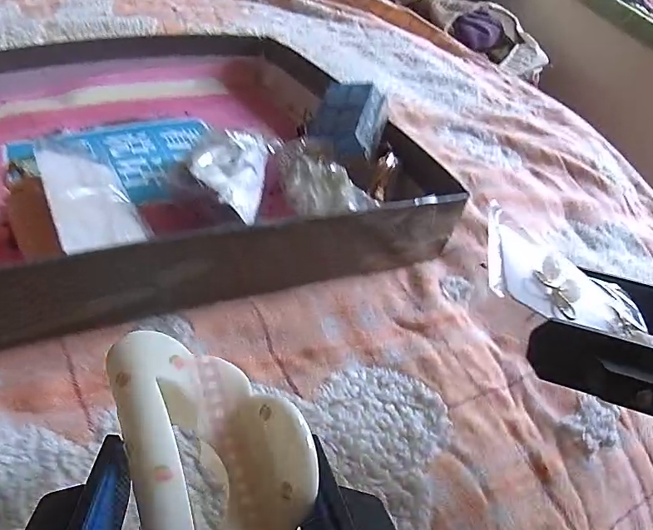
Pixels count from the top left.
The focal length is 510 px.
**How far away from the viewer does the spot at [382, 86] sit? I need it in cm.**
Roughly 45.1cm.

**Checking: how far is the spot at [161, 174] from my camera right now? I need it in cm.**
Roughly 24.9cm.

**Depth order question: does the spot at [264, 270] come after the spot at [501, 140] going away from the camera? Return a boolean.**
False

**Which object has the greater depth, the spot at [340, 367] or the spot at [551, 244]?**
The spot at [551, 244].

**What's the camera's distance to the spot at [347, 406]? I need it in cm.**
Roughly 18.9cm.

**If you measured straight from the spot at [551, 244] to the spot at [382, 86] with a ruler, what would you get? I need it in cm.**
Roughly 21.8cm.

